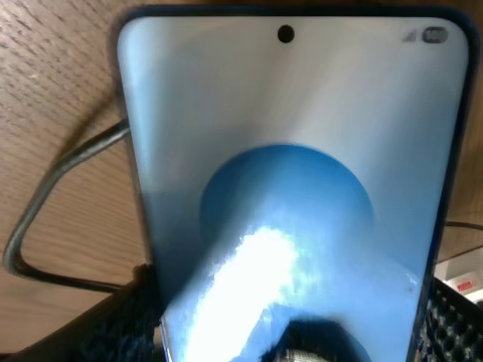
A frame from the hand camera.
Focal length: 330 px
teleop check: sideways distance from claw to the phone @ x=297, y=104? 0.3 centimetres to the right
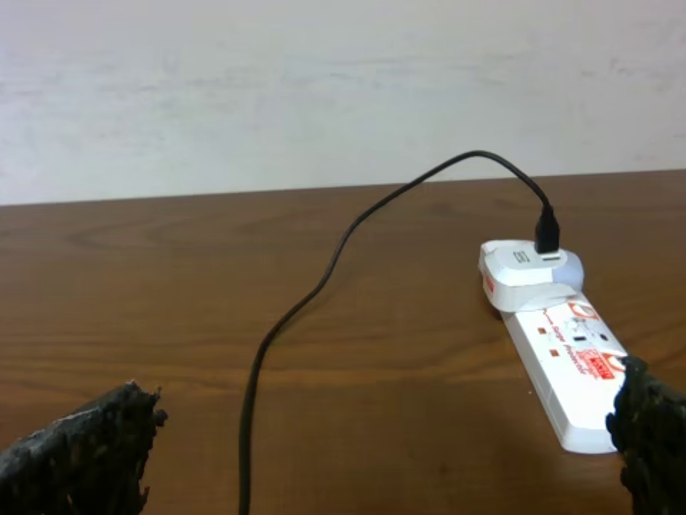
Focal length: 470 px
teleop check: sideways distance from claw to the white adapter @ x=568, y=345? 13.1 centimetres to the right
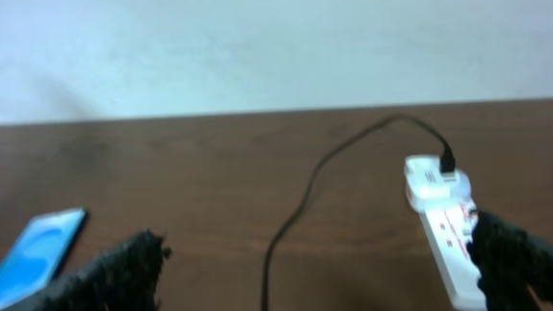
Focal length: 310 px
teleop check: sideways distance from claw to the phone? 33.1 centimetres to the left
